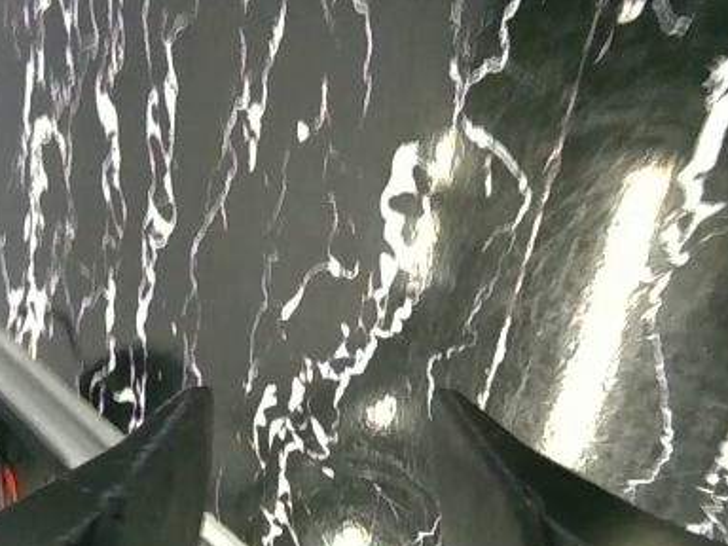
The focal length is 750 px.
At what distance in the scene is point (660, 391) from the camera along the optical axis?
21.6cm

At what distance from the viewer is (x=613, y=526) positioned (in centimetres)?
7.9

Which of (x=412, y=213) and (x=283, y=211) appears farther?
(x=283, y=211)

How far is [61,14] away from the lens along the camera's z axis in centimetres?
43.6

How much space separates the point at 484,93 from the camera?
25.0 centimetres

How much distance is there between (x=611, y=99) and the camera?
222mm

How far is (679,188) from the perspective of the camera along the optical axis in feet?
0.69

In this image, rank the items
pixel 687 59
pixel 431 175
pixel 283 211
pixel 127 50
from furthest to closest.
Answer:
pixel 127 50 > pixel 283 211 > pixel 431 175 > pixel 687 59

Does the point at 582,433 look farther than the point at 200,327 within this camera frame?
No

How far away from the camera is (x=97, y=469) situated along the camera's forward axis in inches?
3.80

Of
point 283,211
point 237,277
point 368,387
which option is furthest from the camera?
point 237,277

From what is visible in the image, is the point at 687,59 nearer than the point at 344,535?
Yes

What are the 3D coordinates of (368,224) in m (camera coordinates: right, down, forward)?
(0.002, -0.018, 0.287)

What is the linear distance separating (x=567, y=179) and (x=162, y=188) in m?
0.22

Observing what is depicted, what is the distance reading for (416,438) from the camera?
0.909 feet

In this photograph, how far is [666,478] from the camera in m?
0.22

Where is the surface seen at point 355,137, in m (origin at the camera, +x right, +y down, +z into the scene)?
(-0.004, -0.052, 0.289)

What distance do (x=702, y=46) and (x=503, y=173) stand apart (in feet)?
0.22

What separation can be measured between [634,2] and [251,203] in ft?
0.58

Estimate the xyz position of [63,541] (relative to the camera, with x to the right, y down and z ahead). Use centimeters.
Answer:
(-3.0, 2.7, 7.1)

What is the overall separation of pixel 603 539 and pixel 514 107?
0.617ft

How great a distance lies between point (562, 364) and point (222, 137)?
0.19 m

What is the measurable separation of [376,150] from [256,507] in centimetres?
17.6
